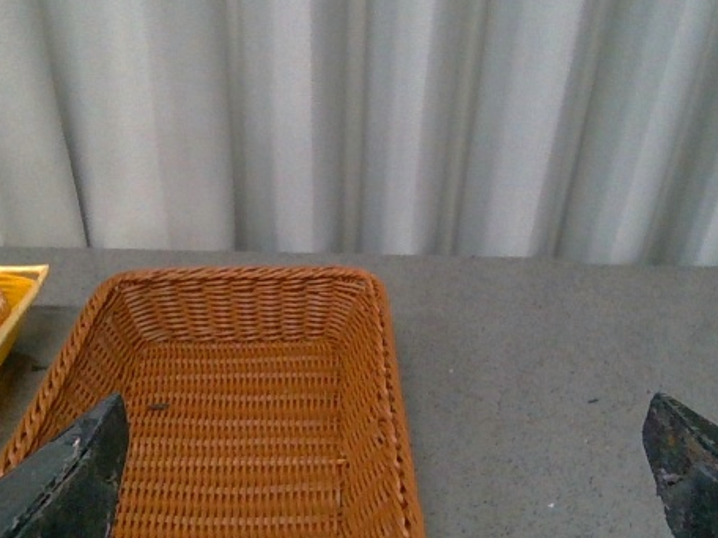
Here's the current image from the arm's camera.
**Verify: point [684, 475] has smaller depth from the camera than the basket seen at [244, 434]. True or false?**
true

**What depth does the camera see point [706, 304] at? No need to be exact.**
67 centimeters

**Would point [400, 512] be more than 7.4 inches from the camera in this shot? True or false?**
true

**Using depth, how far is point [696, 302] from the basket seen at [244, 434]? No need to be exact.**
49 centimeters

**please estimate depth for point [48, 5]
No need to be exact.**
59 centimeters

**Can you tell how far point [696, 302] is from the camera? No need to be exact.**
67 centimeters

